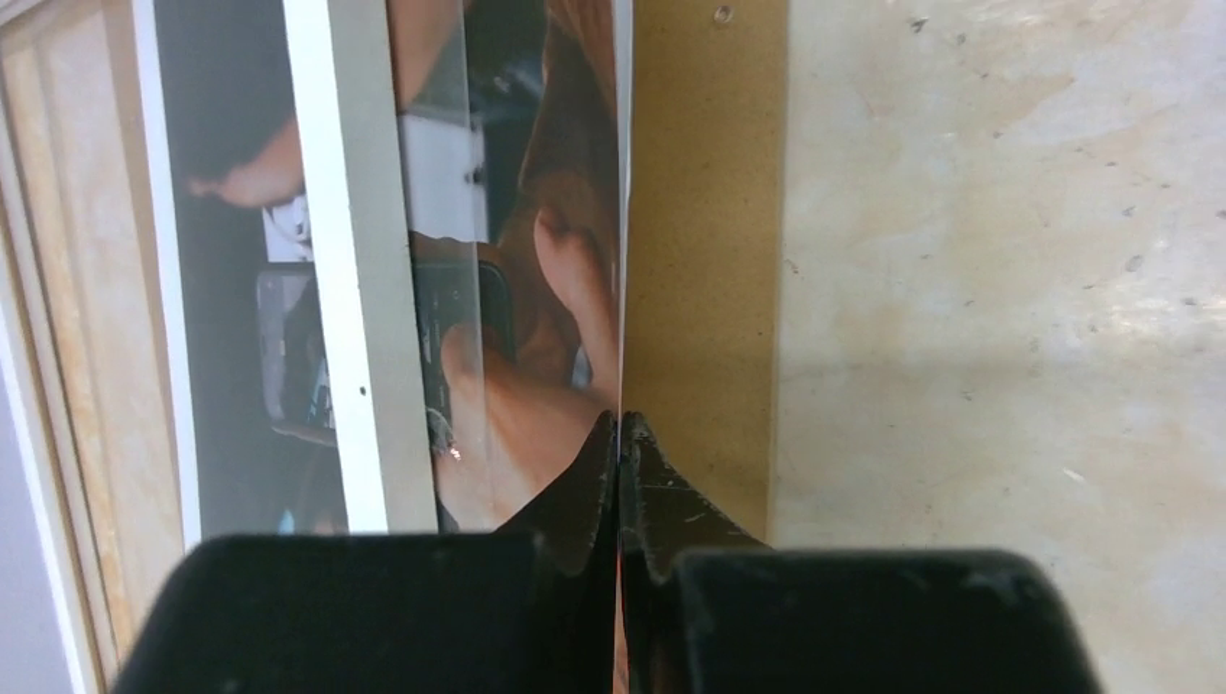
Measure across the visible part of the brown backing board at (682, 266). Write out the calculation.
Real size: about 3.9 cm
Opposite edges: (628, 265), (779, 270)
Size in pixels = sqrt((779 - 628)^2 + (270 - 265)^2) = 151 px
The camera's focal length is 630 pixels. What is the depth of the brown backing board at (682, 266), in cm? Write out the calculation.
Distance = focal length * real size / size in pixels = 630 * 3.9 / 151 = 16.3 cm
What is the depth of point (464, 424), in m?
0.198
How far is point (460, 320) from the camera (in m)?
0.191
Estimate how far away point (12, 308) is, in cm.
39.7
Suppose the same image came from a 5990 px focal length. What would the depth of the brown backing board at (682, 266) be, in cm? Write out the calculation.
Distance = focal length * real size / size in pixels = 5990 * 3.9 / 151 = 154.7 cm
